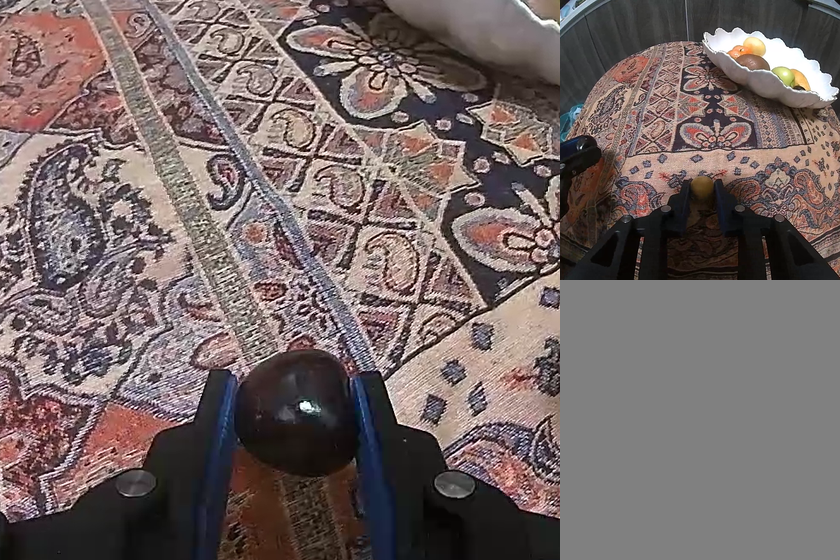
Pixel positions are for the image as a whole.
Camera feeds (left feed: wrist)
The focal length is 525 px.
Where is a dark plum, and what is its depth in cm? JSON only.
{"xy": [296, 414], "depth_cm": 10.4}
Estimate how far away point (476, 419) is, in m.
0.161
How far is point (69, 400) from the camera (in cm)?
15.8
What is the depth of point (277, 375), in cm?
11.0
